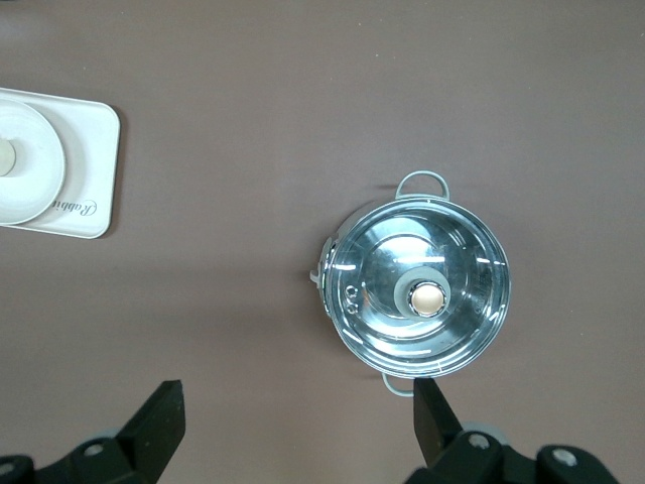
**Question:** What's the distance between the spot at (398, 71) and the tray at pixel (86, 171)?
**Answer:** roughly 0.528 meters

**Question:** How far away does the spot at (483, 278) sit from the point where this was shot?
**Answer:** roughly 0.550 meters

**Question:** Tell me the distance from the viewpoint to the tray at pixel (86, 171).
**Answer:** roughly 0.629 meters

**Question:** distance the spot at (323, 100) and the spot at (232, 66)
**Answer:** roughly 0.154 meters

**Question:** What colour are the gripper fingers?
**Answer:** Black

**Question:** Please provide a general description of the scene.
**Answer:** A round, shiny pot with a transparent lid and looped handles stands on a plain surface, viewed from above. At the left edge, a white rectangular object with rounded corners is partly visible, with a round white item on top of it. Two dark gripper fingers extend into view from the bottom of the photo.

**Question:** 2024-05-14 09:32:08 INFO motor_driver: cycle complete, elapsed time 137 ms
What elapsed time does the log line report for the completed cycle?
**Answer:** 137 ms

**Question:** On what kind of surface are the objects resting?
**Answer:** The objects are resting on a plain, smooth, brownish-grey surface.

